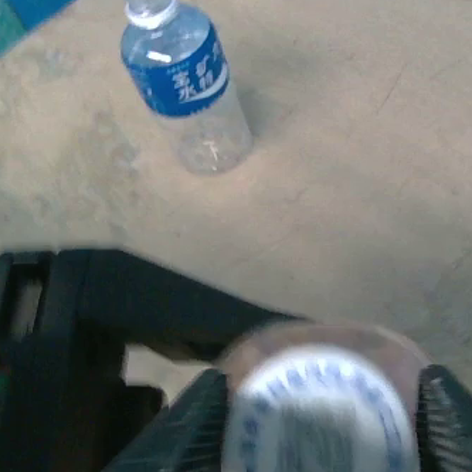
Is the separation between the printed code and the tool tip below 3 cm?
yes
